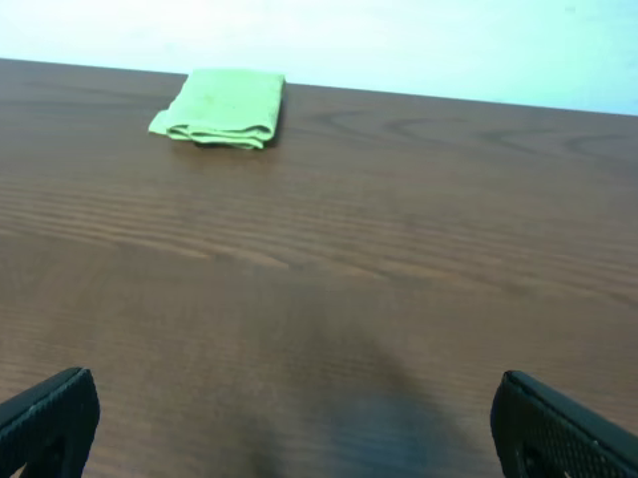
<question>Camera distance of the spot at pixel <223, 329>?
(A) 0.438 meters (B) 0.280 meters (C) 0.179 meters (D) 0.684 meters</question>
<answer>B</answer>
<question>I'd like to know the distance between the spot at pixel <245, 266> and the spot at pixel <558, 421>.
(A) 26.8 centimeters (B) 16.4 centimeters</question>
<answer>A</answer>
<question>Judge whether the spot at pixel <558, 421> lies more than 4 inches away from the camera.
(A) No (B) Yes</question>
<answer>A</answer>
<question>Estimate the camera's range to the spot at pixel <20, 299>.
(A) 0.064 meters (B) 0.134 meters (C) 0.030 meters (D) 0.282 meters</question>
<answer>D</answer>
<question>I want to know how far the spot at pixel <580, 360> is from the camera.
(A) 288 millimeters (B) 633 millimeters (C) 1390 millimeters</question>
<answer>A</answer>
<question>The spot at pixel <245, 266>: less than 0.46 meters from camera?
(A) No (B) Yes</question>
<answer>B</answer>
